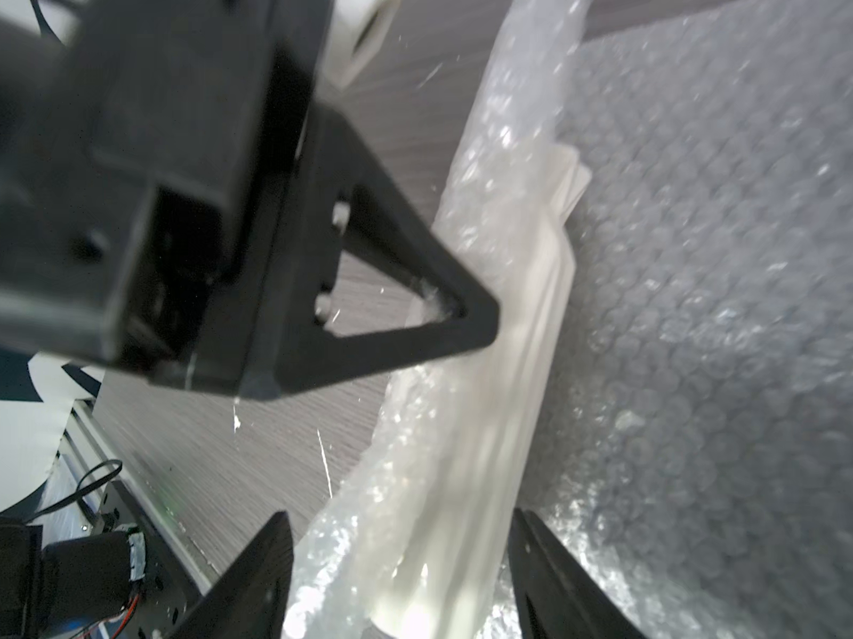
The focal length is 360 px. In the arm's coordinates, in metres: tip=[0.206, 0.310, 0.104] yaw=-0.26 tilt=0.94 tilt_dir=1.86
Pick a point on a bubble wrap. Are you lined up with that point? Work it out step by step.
Bubble wrap: pixel (731, 477)
Where the gripper would land, going straight down: (525, 491)
Error right in the image: about 0.073 m
Error up in the image: about 0.009 m
Image right, in the arm's axes = (cos(yaw), sin(yaw)) = (cos(-0.26), sin(-0.26)) = (0.966, -0.257)
Image up, in the arm's axes = (-sin(yaw), cos(yaw)) = (0.257, 0.966)
Move = error right * image right + error up * image up = 0.073 * (0.966, -0.257) + 0.009 * (0.257, 0.966) = (0.073, -0.010) m
Goal = tip + move = (0.206, 0.310) + (0.073, -0.010) = (0.279, 0.300) m
Length of the move = sqrt(0.073^2 + (-0.010)^2) = 0.074 m
Lined up (within 0.02 m)? 0.074 >= 0.02, so no
